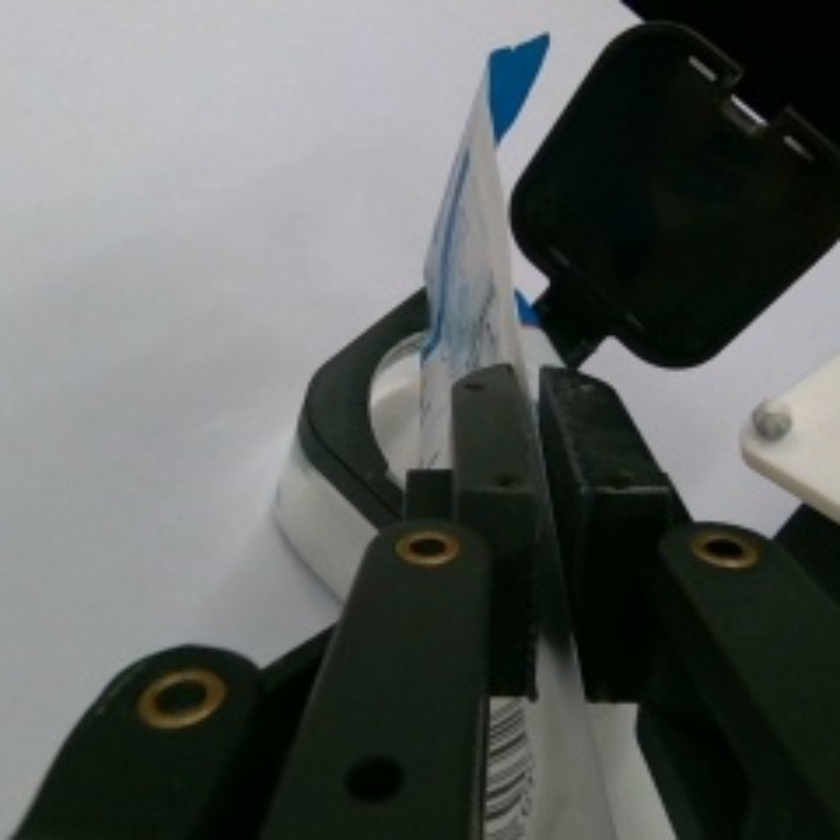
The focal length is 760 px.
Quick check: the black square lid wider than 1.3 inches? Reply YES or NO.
YES
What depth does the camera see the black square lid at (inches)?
7.7
